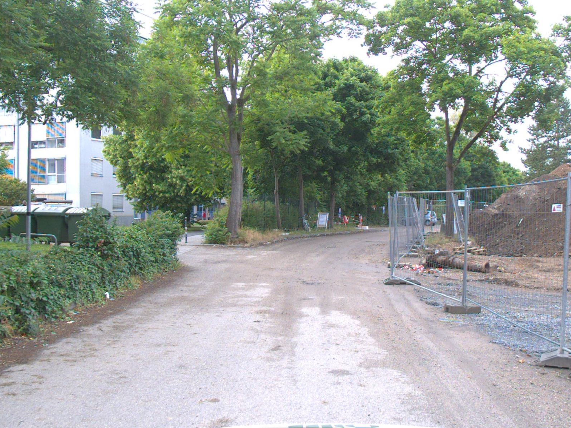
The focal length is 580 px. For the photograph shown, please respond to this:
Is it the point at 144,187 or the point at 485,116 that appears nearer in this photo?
the point at 485,116

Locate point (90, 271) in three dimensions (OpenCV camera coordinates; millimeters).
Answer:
(-3140, 888, 9375)

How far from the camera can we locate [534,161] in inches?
3075

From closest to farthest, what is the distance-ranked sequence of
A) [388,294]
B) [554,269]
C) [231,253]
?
[388,294] → [554,269] → [231,253]

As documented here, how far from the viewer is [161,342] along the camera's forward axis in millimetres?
6760

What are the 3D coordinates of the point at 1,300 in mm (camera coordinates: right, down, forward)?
(-2929, 849, 6046)

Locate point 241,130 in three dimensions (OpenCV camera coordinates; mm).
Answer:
(-1873, -3398, 24523)

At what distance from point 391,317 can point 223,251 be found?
12540mm

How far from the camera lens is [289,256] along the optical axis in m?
19.0

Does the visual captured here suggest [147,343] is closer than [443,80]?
Yes

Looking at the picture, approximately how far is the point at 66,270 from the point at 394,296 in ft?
18.8

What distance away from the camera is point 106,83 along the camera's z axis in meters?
9.99

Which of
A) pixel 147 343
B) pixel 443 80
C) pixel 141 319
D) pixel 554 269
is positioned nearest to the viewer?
pixel 147 343

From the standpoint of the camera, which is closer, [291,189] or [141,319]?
[141,319]

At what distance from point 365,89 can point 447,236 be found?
13.9 meters

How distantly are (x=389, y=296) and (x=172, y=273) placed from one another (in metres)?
5.41

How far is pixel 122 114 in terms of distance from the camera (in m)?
12.6

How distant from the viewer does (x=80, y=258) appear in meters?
9.47

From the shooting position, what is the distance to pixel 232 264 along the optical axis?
16177 mm

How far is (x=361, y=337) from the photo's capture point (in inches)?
281

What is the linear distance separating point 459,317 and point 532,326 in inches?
43.0

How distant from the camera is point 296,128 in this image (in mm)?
24034

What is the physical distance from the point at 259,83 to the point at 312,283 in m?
11.9
